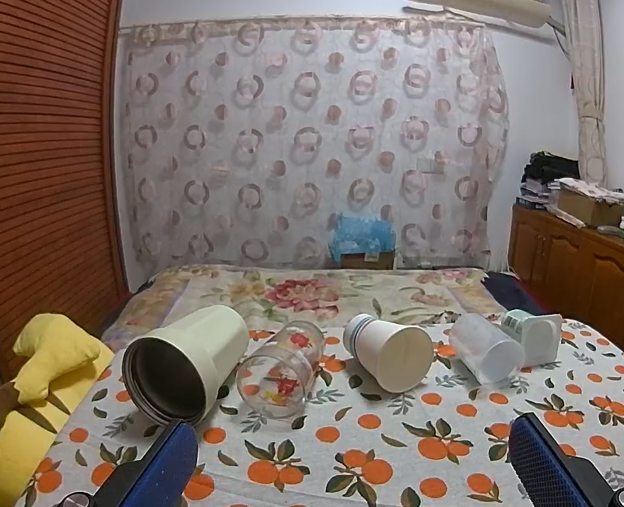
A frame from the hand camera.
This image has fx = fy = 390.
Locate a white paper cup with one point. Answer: (x=393, y=352)
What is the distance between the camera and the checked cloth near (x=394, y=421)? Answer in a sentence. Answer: I can't find the checked cloth in this picture.
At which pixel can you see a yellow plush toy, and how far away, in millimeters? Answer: (x=34, y=405), 446 millimeters
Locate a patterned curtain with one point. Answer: (x=312, y=147)
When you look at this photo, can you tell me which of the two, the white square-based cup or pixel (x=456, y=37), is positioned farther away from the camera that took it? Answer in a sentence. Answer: Checking the white square-based cup against pixel (x=456, y=37), the farther from the camera turns out to be pixel (x=456, y=37).
